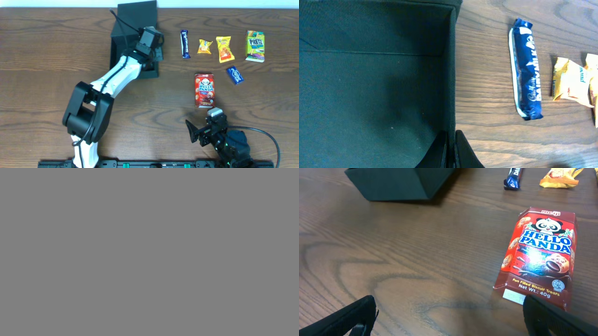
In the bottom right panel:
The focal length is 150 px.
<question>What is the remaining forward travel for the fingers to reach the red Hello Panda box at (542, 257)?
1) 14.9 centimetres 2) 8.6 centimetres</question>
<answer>2</answer>
